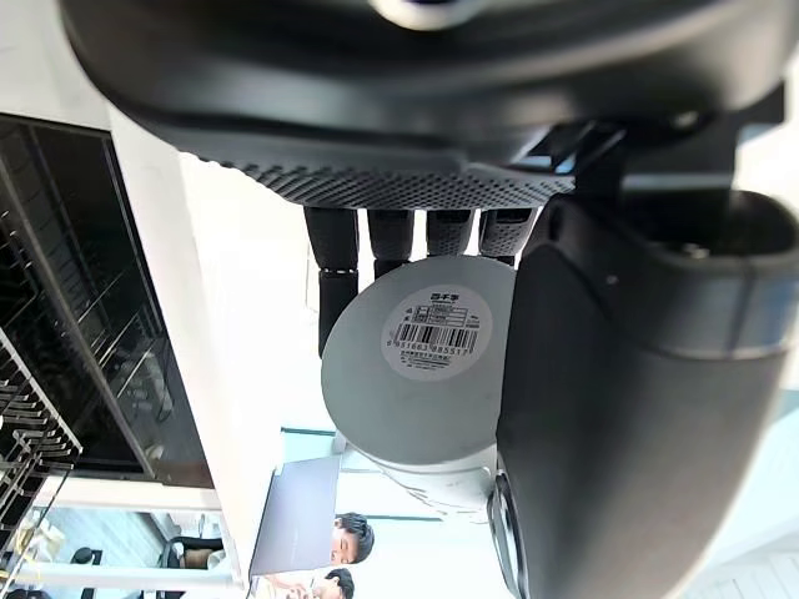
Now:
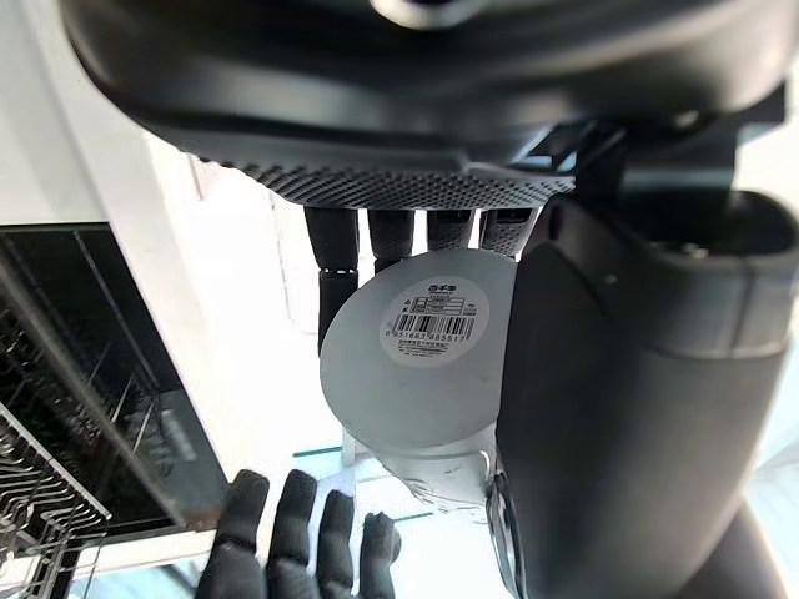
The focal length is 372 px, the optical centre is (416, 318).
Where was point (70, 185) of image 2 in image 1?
[84, 84]
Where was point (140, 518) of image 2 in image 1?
[112, 458]
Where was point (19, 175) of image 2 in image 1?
[35, 64]
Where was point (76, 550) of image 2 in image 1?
[41, 477]
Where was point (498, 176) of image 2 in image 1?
on the gripper
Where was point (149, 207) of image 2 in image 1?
hidden
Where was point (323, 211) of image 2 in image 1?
on the gripper
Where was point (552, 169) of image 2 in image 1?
on the gripper
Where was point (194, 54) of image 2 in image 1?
on the gripper
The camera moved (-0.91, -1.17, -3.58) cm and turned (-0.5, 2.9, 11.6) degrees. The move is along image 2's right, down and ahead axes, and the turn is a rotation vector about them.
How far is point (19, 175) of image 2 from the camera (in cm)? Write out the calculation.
Same point in image 1: (35, 64)
Lens distortion: too large to triangulate
Estimated depth: about 24.5 cm
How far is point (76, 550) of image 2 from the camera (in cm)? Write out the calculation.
Same point in image 1: (41, 477)
Lens distortion: small
Corrected for the turn = (41, 477) rotated by (0.5, -2.9, -11.6) degrees = (45, 559)
Shift in x = 45 - 76 = -31 px
Pixels from centre = 45 - 416 = -371 px
Depth = (focal length * move right - pixels from centre * move ahead) / shift = (372 * (-0.91) - (-371) * (-3.58)) / (-31) = (-338.52 - 1328.18) / (-31) = -1666.7 / (-31) = 53.8 cm
